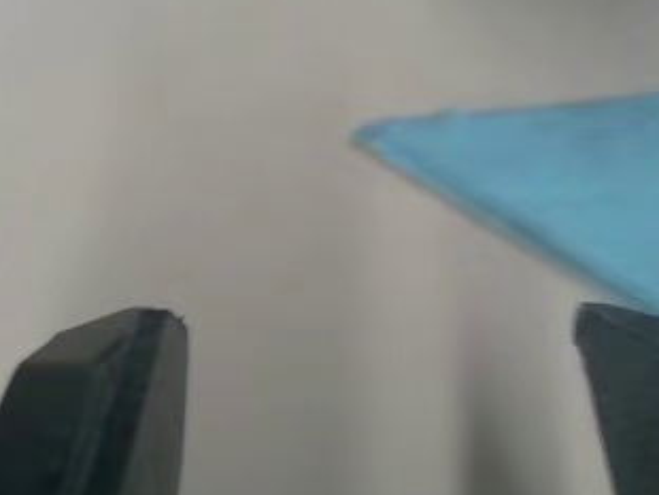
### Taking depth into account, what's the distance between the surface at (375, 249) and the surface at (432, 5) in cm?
6.4

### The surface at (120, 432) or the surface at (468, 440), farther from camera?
surface at (468, 440)

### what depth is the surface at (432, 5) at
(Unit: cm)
19.0

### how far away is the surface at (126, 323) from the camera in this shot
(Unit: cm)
8.3

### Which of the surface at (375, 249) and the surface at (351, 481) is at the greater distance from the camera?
surface at (375, 249)

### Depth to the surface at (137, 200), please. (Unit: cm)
16.9

